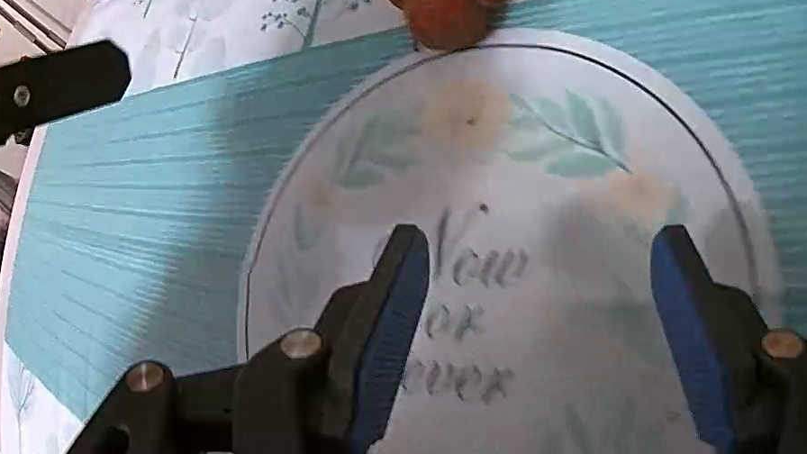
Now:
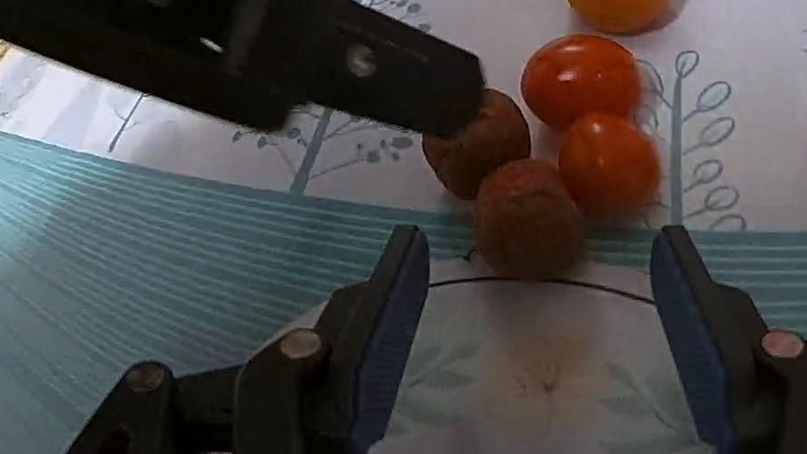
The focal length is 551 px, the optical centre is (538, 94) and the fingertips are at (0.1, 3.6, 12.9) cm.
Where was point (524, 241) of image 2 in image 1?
[443, 26]
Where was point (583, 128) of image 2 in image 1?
out of view
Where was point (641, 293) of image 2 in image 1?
[529, 42]
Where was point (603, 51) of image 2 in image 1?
out of view
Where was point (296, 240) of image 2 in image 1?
[309, 78]
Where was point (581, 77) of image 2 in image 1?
out of view
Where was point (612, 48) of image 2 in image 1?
out of view
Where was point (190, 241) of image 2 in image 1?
[238, 109]
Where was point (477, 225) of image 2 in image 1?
[413, 25]
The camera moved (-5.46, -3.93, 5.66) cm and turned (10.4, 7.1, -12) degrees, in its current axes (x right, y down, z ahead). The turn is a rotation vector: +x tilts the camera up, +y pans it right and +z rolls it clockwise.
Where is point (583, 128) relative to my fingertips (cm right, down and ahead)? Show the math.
Match in image 1: out of view, so can't triangulate
Estimated depth ≈ 14.9 cm
Right of the camera = (x - centre x) * depth / focal length = (583 - 538) * 14.9 / 551 = 1.2 cm
Down from the camera = (y - centre y) * depth / focal length = (128 - 94) * 14.9 / 551 = 0.9 cm
Offset = (right, down, depth) - fingertips = (1.2, 0.9, 14.9) - (0.1, 3.6, 12.9) = (1.1, -2.7, 2.0) cm
If I closed now, would that point be between the fingertips? no
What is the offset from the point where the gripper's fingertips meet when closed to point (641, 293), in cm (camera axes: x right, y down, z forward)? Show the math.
Match in image 1: (529, 42)
Lens distortion: small
Without the rotation = (529, 42) rotated by (-10.4, -7.1, 12) degrees = (461, 134)
Shift in x = 461 - 641 = -180 px
Pixels from centre = 461 - 538 = -77 px
Depth = (focal length * move right - pixels from centre * move ahead) / shift = (551 * (-5.46) - (-77) * 5.66) / (-180) = (-3008.46 - (-435.82)) / (-180) = -2572.64 / (-180) = 14.3 cm
Right of the camera ≈ 2.8 cm
Down from the camera ≈ 5.5 cm
Offset = (right, down, depth) - fingertips = (2.8, 5.5, 14.3) - (0.1, 3.6, 12.9) = (2.7, 1.9, 1.4) cm
If I closed now, would that point be between the fingertips? no
